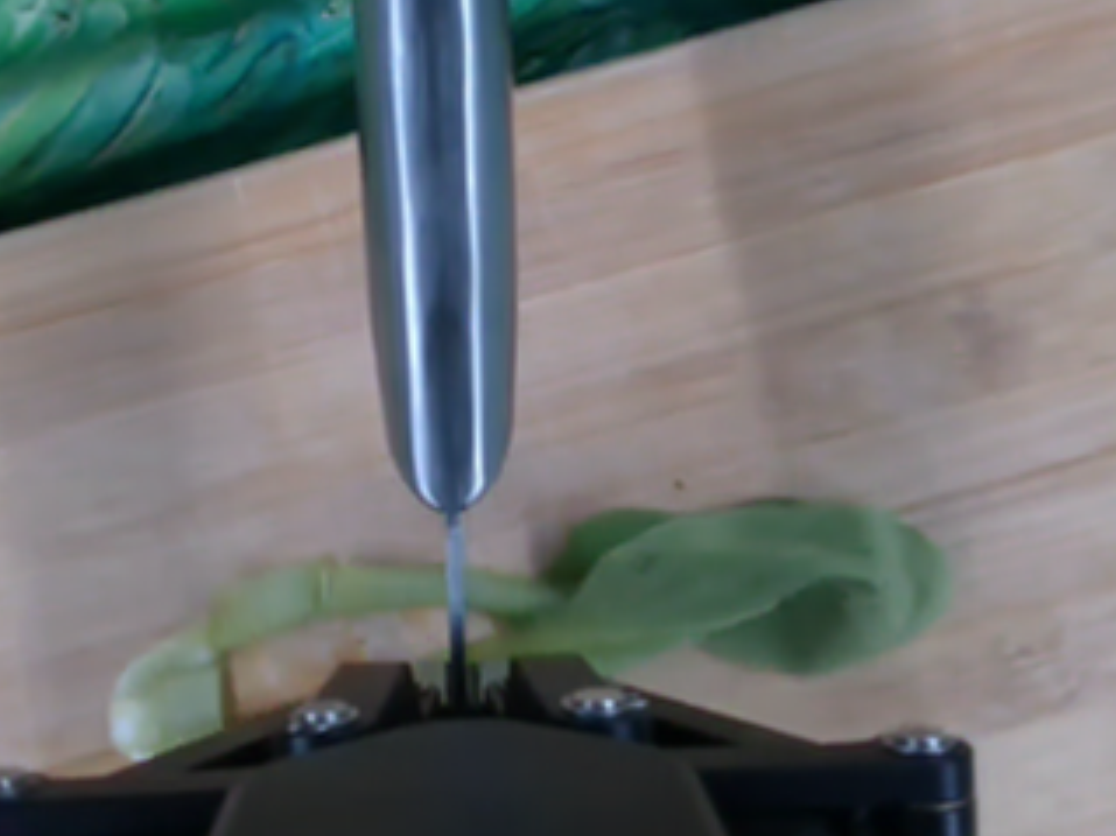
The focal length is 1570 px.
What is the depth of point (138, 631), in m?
0.29
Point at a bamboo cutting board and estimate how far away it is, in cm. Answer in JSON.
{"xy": [1023, 243], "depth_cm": 29.1}
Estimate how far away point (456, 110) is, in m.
0.16
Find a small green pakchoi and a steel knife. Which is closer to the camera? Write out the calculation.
Small green pakchoi: at (739, 585), depth ≈ 27.4 cm
Steel knife: at (439, 68), depth ≈ 16.3 cm
Compare the depths: 16.3 < 27.4
Closer: steel knife
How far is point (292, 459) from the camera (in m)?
0.29
